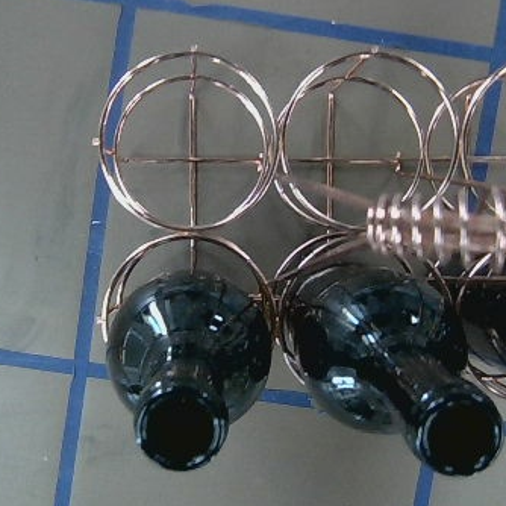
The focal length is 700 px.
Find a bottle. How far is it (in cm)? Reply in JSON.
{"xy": [191, 391], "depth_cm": 20.2}
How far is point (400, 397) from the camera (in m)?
0.230
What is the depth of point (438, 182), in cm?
44.8
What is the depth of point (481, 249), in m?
0.142
